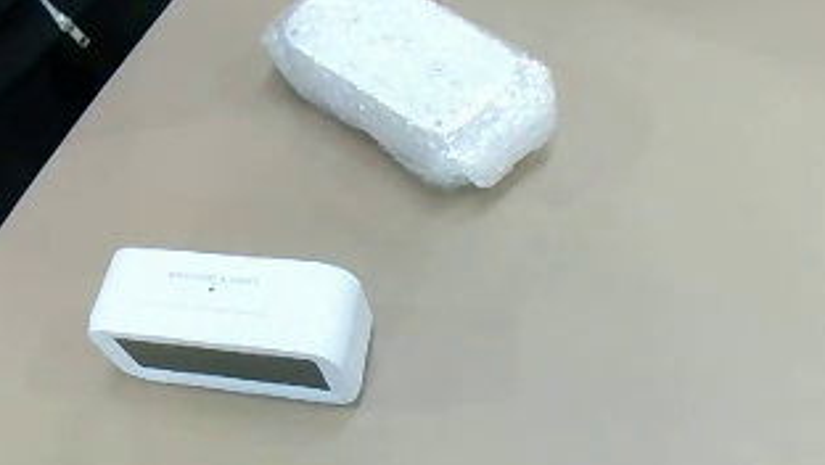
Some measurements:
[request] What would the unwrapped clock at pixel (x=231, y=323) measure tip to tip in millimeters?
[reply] 141 millimeters
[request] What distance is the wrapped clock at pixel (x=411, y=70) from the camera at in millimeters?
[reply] 508 millimeters
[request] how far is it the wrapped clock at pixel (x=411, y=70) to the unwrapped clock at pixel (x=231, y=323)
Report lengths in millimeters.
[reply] 177 millimeters
